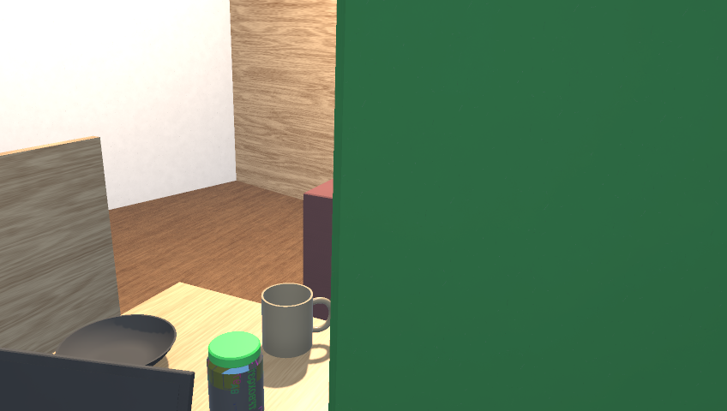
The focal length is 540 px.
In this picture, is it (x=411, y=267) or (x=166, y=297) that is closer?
(x=411, y=267)

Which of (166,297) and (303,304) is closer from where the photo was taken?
(303,304)

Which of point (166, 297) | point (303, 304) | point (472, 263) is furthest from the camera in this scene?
point (166, 297)

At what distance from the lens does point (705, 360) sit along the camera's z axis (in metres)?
0.362

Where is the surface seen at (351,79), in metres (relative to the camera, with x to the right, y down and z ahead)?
(-0.007, -0.078, 0.330)

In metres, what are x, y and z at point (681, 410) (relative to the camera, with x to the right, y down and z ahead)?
(0.223, 0.144, 0.376)

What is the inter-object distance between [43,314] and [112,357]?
0.975 feet

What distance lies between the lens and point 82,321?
3.568 feet

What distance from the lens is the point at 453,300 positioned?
368 millimetres

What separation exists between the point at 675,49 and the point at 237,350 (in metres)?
0.550

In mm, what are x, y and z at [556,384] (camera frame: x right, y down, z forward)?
(137, 127, 380)

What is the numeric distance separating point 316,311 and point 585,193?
5.576 feet

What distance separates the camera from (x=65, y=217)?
101.4 centimetres

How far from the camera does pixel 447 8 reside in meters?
0.312

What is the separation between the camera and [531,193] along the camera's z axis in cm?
34.0

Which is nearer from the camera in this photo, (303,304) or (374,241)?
(374,241)

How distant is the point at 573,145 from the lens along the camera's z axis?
328 mm

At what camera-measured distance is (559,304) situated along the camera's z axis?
361mm

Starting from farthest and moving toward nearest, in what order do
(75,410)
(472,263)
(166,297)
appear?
1. (166,297)
2. (75,410)
3. (472,263)

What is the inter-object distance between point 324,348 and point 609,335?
0.561m

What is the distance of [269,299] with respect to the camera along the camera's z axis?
0.863m

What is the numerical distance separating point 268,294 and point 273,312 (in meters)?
0.057

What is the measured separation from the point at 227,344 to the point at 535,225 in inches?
17.86
